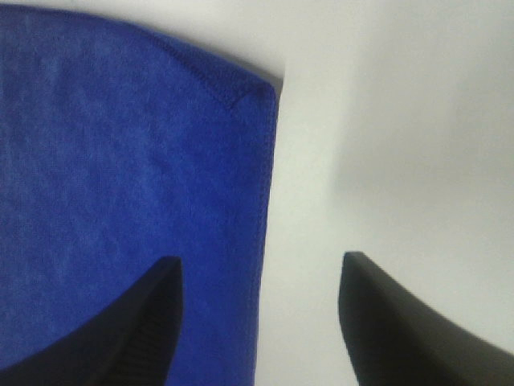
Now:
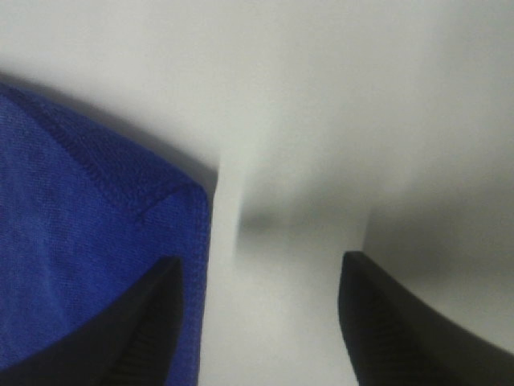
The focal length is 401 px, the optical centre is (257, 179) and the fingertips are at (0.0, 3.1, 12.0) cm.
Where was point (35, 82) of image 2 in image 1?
[137, 18]
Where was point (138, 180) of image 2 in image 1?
[232, 78]
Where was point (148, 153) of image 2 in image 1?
[230, 63]
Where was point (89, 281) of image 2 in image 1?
[179, 174]
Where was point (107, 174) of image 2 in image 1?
[209, 75]
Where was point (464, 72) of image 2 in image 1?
out of view
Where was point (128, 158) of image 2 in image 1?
[223, 65]
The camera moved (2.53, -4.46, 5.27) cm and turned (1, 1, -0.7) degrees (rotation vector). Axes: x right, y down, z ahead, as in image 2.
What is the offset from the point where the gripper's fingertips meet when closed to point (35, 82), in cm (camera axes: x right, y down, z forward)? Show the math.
Match in image 1: (137, 18)
Lens distortion: small
With the camera's turn undone = (137, 18) rotated by (-1, -1, 0.7) degrees = (132, 24)
Parallax in x = 132 − 35 = 97 px
Pixels from centre = 132 − 257 = -125 px
Depth = (focal length × move right − pixels from centre × move ahead) ÷ parallax = (401 × 2.53 − (-125) × 5.27) ÷ 97 = (1014.53 − (-658.75)) ÷ 97 = 1673.28 ÷ 97 = 17.3 cm
Right of the camera = (x − centre x) × depth ÷ focal length = (35 − 257) × 17.3 ÷ 401 = -9.6 cm
Down from the camera = (y − centre y) × depth ÷ focal length = (82 − 179) × 17.3 ÷ 401 = -4.2 cm
Offset = (right, down, depth) − fingertips = (-9.6, -4.2, 17.3) − (0.0, 3.1, 12.0) = (-9.6, -7.3, 5.3) cm
Between the fingers? no
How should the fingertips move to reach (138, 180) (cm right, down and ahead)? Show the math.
Match in image 1: (232, 78)
Lens distortion: small
With the camera's turn undone = (232, 78) rotated by (-1, -1, 0.7) degrees = (226, 85)
Parallax in y = 85 − 180 = -95 px
Pixels from centre = 85 − 179 = -94 px
Depth = (focal length × move down − pixels from centre × move ahead) ÷ parallax = (401 × (-4.46) − (-94) × 5.27) ÷ (-95) = (-1788.46 − (-495.38)) ÷ (-95) = -1293.08 ÷ (-95) = 13.6 cm
Right of the camera = (x − centre x) × depth ÷ focal length = (138 − 257) × 13.6 ÷ 401 = -4.0 cm
Down from the camera = (y − centre y) × depth ÷ focal length = (180 − 179) × 13.6 ÷ 401 = 0.0 cm
Offset = (right, down, depth) − fingertips = (-4.0, 0.0, 13.6) − (0.0, 3.1, 12.0) = (-4.0, -3.1, 1.6) cm
Between the fingers? no
